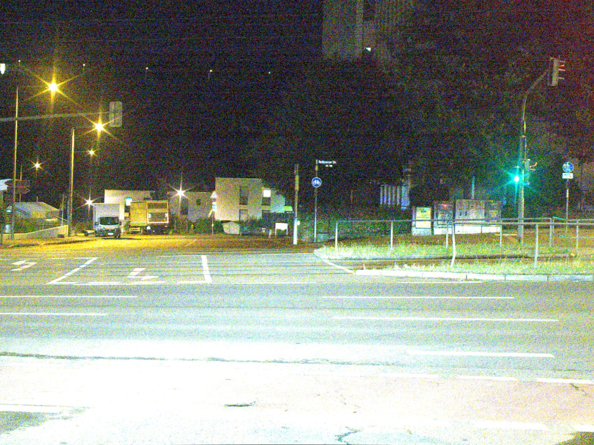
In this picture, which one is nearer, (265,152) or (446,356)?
(446,356)

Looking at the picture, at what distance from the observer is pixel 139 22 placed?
27.7 m

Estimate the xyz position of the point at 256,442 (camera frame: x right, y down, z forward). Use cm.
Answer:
(-27, 146, 847)

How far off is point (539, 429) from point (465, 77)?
4394 centimetres

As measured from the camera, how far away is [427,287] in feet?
73.4

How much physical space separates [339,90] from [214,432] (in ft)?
166

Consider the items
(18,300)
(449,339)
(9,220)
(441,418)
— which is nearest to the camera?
(441,418)

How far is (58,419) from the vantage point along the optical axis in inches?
351

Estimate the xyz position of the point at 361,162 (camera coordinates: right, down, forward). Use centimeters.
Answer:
(295, -271, 5796)

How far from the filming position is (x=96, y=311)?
1781 cm

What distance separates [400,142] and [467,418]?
45.3 metres

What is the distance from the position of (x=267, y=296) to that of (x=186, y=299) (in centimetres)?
136

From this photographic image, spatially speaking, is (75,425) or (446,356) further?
(446,356)

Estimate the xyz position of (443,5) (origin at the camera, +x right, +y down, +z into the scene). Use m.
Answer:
(6.07, -8.97, 53.03)

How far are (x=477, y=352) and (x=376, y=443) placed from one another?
5574 mm

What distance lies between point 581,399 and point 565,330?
552 centimetres

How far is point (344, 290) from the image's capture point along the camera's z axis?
2188 cm

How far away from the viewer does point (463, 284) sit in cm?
2299

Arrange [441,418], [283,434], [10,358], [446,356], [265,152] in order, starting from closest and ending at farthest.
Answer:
[283,434]
[441,418]
[10,358]
[446,356]
[265,152]

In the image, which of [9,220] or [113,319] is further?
[9,220]

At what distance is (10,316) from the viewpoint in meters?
16.8

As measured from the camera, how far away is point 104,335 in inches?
583

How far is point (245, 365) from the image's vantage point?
1240 centimetres
